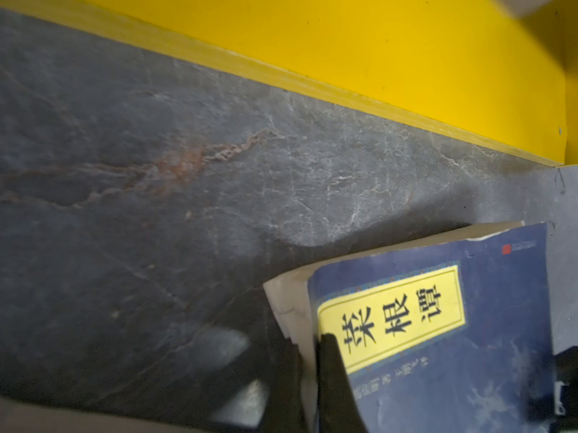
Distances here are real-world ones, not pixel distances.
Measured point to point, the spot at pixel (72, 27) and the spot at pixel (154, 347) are 0.09 metres apart.
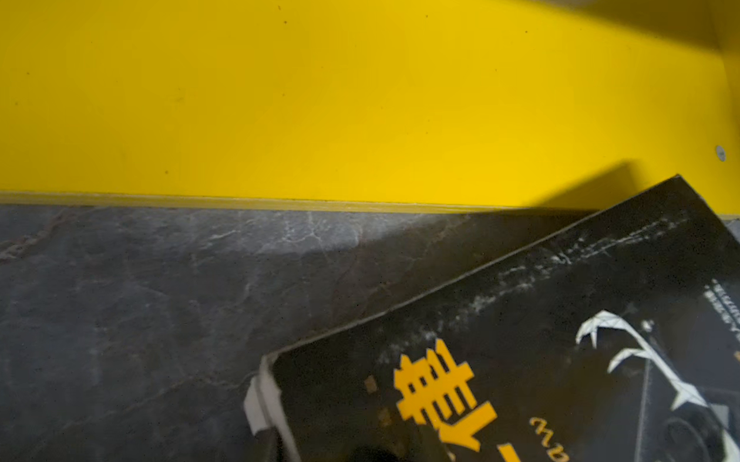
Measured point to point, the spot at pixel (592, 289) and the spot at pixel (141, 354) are 0.15 metres apart.
